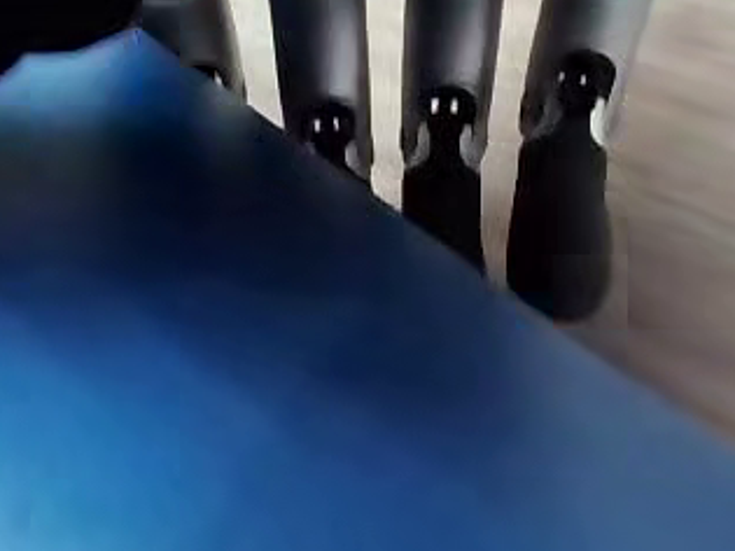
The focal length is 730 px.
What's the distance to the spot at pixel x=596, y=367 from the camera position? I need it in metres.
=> ~0.081 metres
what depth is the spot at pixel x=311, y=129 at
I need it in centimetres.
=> ~16.5 centimetres
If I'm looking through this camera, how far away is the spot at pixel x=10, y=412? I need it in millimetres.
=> ~66 millimetres
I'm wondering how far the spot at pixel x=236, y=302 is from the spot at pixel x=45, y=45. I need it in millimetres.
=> ~32 millimetres
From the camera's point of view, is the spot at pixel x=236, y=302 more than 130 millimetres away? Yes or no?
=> no
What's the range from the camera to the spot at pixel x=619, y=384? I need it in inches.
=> ~3.1 inches
